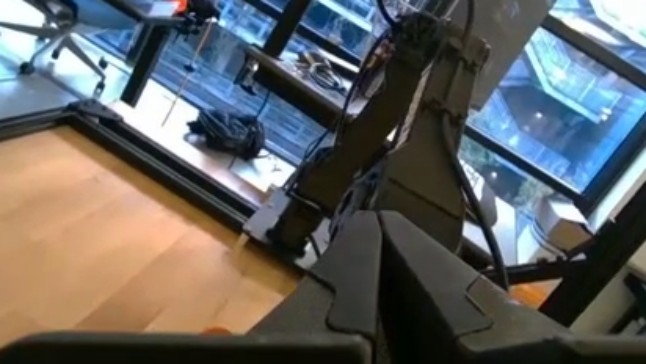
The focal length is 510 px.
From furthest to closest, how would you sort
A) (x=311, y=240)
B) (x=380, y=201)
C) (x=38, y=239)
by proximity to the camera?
(x=311, y=240)
(x=38, y=239)
(x=380, y=201)

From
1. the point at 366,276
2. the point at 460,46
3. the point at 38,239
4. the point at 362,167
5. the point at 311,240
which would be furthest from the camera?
the point at 311,240

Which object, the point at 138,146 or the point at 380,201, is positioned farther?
the point at 138,146

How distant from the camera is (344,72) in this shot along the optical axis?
1.410m

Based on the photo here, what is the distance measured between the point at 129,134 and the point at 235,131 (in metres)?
2.459

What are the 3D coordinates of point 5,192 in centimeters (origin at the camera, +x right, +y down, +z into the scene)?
(-34.9, 1.1, 55.7)

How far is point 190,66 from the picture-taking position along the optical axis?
3.433 metres

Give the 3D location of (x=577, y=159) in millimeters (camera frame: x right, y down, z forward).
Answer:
(1793, -162, 3532)

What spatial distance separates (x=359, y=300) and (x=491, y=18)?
3.749 feet

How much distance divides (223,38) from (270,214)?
296.0 cm

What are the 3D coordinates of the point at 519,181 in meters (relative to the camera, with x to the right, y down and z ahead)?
(1.407, -0.008, 3.610)

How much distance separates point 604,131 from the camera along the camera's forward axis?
3.471m

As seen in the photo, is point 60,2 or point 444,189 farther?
point 60,2

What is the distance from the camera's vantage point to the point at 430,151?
1.311 feet

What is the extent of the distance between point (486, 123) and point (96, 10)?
266.0 centimetres

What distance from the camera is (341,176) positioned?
0.652m

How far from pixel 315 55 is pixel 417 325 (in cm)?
140.7

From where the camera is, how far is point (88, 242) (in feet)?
1.848

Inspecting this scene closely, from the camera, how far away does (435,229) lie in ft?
1.189

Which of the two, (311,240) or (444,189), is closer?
(444,189)

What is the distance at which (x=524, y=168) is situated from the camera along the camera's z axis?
3583 mm

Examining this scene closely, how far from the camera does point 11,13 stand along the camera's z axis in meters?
3.467

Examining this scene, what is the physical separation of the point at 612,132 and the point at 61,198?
3702 millimetres
